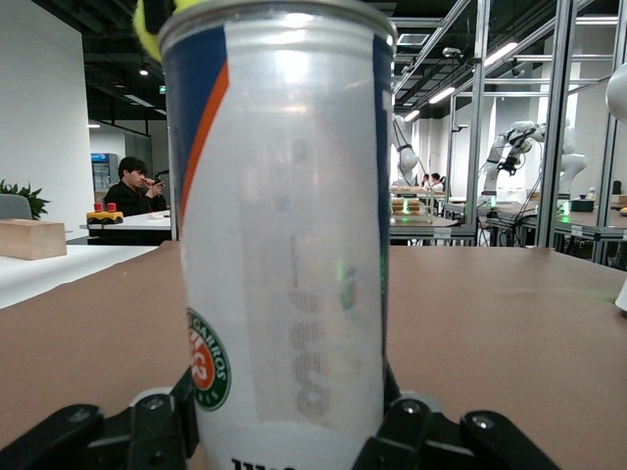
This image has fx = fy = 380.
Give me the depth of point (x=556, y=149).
Approximately 114.2 cm
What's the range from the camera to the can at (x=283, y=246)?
Approximately 9.5 cm
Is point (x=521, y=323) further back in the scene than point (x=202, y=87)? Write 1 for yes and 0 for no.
1
